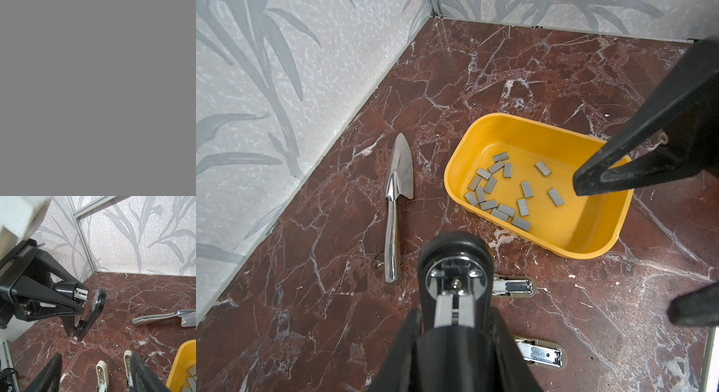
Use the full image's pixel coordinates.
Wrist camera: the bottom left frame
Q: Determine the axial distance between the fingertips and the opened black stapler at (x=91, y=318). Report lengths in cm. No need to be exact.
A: 6 cm
